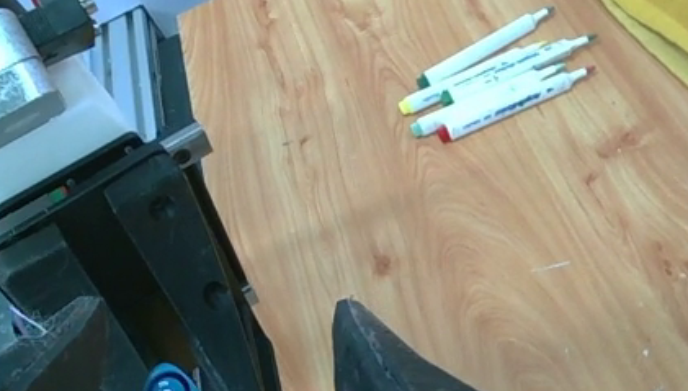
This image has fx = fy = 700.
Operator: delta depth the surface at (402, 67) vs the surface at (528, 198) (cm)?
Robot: around 9.2 centimeters
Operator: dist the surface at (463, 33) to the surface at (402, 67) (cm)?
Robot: around 5.2 centimeters
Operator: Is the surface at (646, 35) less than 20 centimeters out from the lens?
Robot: no
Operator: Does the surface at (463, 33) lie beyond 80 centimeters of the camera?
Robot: no
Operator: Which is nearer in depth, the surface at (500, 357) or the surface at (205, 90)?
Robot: the surface at (500, 357)
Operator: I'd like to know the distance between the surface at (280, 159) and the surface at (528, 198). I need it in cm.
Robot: around 18.8 centimeters
